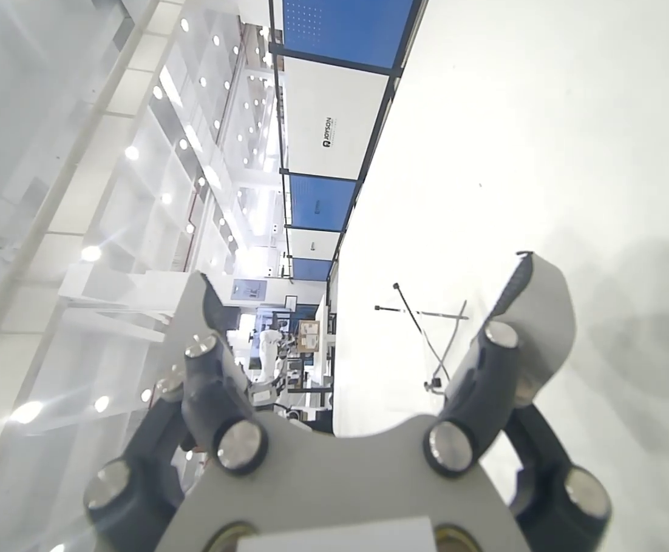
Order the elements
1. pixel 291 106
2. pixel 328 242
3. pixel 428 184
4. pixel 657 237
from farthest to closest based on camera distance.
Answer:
pixel 328 242 > pixel 291 106 > pixel 428 184 > pixel 657 237

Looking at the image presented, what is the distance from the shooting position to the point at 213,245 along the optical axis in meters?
8.301

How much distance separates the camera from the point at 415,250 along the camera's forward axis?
31.2 centimetres

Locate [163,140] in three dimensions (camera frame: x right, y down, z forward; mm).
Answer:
(-4357, -3554, 7128)

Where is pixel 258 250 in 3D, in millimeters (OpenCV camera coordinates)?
(-2123, -796, 8116)

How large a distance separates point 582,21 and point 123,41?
33.120 ft

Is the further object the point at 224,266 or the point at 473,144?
the point at 224,266

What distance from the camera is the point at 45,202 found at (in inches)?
211.35

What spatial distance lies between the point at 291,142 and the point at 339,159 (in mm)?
566

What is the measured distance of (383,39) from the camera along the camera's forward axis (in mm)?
1961

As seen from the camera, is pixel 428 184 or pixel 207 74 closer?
pixel 428 184

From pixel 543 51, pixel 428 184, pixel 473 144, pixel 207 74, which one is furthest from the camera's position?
pixel 207 74

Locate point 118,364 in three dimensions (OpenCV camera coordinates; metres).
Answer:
(-4.825, 1.954, 6.658)

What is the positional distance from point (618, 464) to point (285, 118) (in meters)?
3.055

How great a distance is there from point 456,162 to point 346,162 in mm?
3156

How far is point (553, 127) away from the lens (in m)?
0.129

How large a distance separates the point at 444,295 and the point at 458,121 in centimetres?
15.4

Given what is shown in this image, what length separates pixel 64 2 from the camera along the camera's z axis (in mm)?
5319

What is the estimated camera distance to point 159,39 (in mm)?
6615

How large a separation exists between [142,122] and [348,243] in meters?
8.208

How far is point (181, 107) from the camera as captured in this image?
724.3 cm

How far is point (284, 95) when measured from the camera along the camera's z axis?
2402mm

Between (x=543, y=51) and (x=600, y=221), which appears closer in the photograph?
(x=600, y=221)
